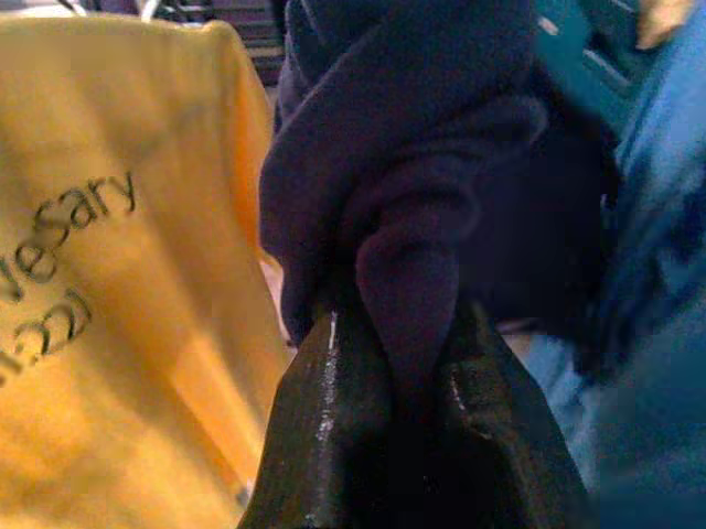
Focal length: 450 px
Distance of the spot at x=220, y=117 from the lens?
around 256 millimetres
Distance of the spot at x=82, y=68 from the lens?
around 188 millimetres
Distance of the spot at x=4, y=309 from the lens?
around 195 millimetres
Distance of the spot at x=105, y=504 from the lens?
around 274 millimetres
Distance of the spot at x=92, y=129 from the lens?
around 203 millimetres
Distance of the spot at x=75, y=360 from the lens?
around 227 millimetres
